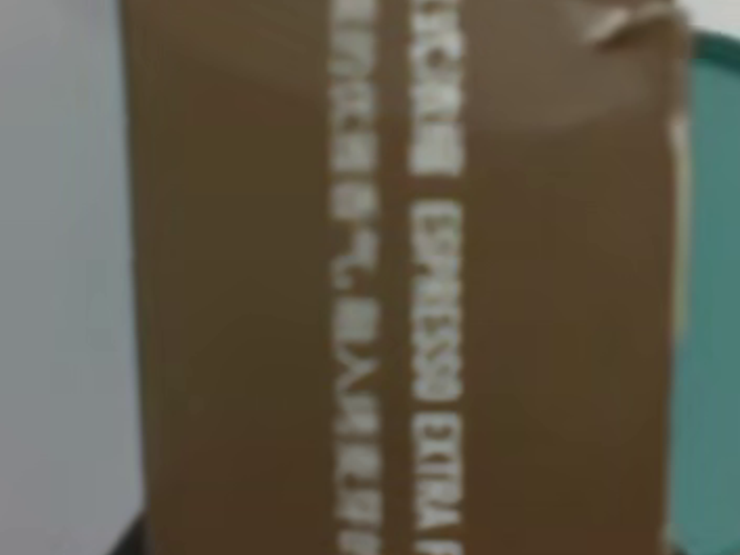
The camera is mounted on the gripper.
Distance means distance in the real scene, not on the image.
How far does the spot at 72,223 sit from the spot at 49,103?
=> 5.7 cm
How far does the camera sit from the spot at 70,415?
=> 55.4 cm
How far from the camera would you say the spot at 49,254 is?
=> 56.1 cm
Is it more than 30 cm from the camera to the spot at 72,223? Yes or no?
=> Yes
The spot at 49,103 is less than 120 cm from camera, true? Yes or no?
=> Yes
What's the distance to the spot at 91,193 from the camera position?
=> 57.0 cm
